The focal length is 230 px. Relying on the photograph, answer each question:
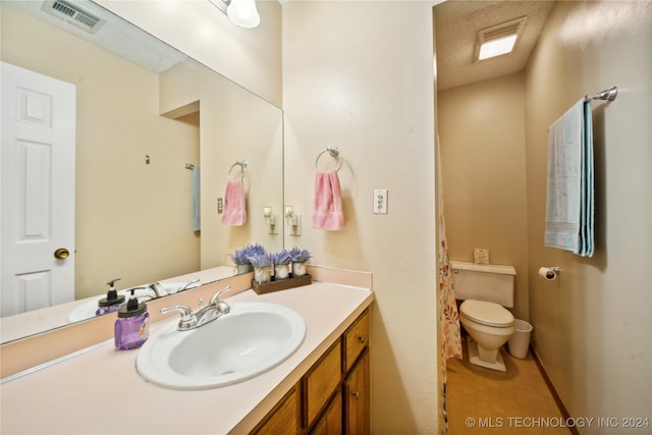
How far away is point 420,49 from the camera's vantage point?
107 cm

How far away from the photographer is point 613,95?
96cm

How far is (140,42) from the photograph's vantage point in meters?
0.82

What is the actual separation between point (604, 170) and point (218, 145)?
5.93 ft

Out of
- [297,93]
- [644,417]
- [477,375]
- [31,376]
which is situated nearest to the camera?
[31,376]

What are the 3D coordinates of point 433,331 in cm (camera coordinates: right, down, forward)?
(49, 52, 104)

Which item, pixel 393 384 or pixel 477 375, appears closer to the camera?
pixel 393 384

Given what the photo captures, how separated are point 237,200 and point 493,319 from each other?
6.82ft

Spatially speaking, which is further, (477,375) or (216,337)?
(477,375)

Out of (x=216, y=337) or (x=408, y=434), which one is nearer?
(x=216, y=337)

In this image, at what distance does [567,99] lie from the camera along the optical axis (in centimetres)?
135

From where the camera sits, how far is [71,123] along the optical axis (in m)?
0.67

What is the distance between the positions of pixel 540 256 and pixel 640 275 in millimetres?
1120

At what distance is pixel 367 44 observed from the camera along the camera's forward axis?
1186mm

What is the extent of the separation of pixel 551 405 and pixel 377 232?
166 centimetres

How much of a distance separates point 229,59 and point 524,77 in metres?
2.59

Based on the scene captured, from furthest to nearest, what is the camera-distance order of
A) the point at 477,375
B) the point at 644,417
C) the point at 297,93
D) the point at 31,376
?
the point at 477,375, the point at 297,93, the point at 644,417, the point at 31,376

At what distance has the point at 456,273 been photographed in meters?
2.23

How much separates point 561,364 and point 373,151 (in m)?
1.80

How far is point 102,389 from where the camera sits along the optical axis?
50 centimetres

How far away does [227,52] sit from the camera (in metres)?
1.13

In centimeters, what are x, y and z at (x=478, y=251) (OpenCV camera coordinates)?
(153, 34, 229)

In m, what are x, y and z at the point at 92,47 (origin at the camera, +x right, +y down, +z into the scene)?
(-0.73, -0.53, 0.71)
